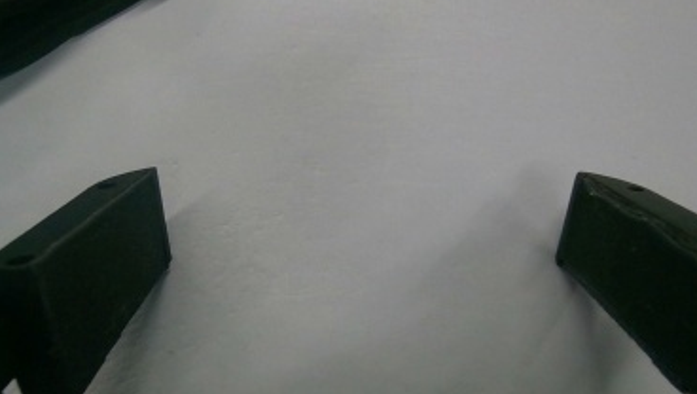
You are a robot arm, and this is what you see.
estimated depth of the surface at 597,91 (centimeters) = 12.1
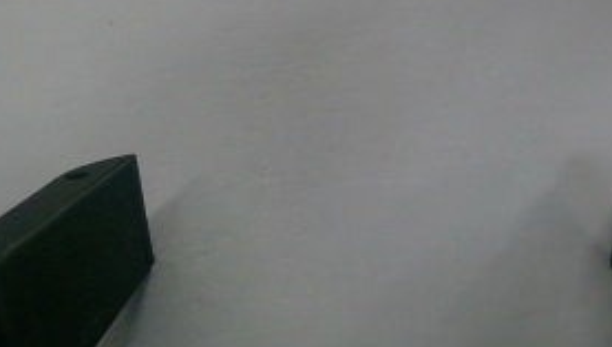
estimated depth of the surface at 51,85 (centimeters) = 11.8
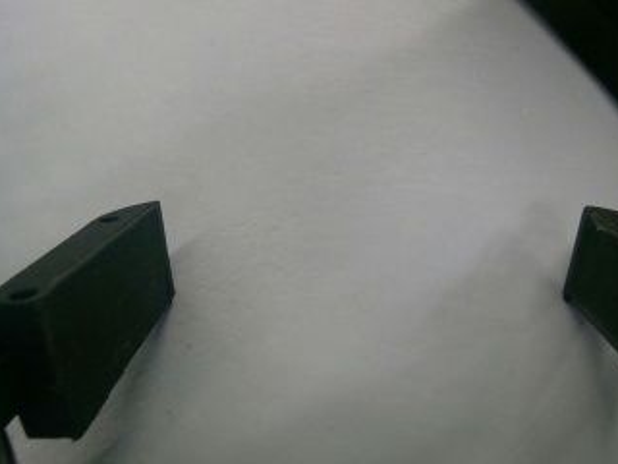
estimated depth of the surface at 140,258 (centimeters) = 7.9
